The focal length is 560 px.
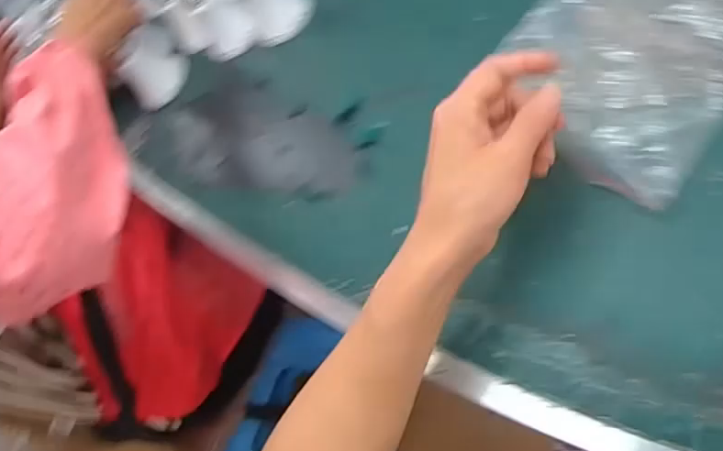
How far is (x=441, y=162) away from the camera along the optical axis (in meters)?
0.283

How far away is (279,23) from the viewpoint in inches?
21.34

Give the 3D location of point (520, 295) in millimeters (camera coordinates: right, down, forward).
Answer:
(101, 47, 353)

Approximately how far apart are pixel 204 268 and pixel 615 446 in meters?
0.549

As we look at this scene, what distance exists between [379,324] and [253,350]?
1.628 feet

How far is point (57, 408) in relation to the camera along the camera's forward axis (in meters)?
0.614

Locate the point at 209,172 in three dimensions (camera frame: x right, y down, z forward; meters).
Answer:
(-0.151, -0.046, 0.543)

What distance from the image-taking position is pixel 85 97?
0.415 meters

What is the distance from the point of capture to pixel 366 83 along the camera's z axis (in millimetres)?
471

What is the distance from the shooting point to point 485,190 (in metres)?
0.270

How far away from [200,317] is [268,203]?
27.8 centimetres

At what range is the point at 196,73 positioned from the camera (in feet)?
2.009

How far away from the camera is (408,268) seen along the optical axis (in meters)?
0.285

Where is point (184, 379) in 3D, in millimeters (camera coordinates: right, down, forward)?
(-237, 204, 694)

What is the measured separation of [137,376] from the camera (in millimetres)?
683
